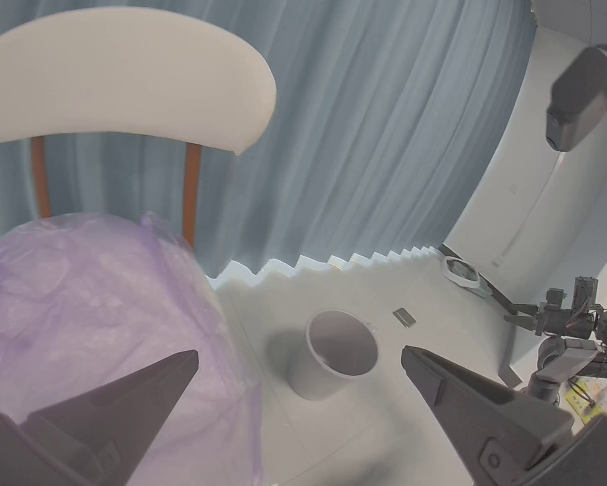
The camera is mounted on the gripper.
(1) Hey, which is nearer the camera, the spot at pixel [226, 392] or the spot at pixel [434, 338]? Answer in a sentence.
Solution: Looking at the spot at pixel [226, 392] and the spot at pixel [434, 338], the camera sits closer to the spot at pixel [226, 392].
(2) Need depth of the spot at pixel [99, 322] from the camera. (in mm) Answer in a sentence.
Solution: The z-distance from the camera to the spot at pixel [99, 322] is 176mm.
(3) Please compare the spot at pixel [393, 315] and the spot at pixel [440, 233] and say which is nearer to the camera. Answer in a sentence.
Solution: Of the spot at pixel [393, 315] and the spot at pixel [440, 233], the shallower in depth is the spot at pixel [393, 315].
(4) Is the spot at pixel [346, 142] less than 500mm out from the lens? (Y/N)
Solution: N
